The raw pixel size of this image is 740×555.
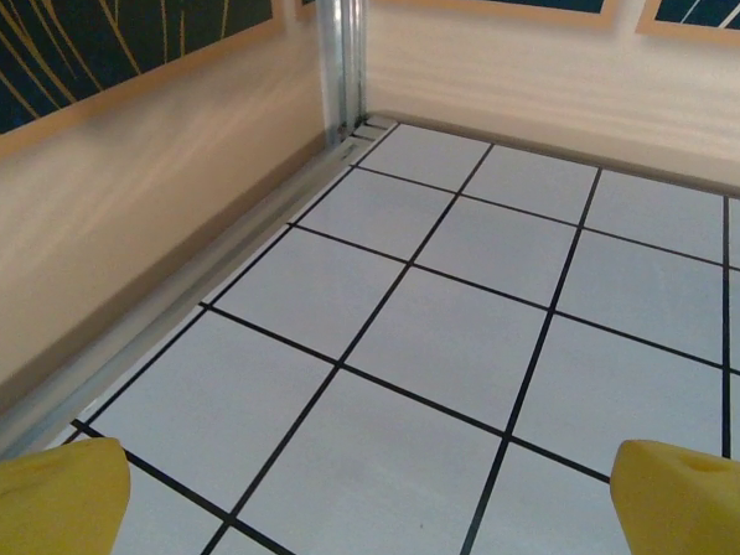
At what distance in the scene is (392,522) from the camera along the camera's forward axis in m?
0.219

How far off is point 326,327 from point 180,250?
0.570 feet

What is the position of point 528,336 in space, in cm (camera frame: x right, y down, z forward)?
(9.7, 3.6, 30.0)

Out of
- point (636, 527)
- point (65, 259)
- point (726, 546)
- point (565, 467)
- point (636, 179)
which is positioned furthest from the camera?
point (636, 179)

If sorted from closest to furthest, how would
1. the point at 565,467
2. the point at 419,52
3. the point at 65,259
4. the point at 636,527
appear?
the point at 636,527 < the point at 565,467 < the point at 65,259 < the point at 419,52

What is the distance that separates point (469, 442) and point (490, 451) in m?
0.011

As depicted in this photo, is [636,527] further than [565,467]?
No

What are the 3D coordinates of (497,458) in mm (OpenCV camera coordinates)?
(63, 90, 241)

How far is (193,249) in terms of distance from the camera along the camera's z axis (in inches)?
16.45

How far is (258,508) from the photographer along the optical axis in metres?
0.223

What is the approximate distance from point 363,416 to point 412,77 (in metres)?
0.384

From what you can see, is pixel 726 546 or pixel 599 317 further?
pixel 599 317

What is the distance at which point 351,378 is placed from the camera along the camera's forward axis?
0.910 ft

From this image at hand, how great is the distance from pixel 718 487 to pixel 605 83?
444 millimetres

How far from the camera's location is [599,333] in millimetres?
301

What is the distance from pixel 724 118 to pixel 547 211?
170 mm

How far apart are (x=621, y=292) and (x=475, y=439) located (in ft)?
0.512

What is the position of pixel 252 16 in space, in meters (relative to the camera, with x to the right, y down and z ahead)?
(-0.097, -0.215, 0.403)

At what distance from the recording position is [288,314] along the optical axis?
12.35 inches

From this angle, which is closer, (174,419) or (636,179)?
(174,419)

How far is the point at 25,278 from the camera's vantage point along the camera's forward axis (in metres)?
0.296

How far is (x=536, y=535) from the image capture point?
8.45 inches

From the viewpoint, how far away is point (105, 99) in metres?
0.310
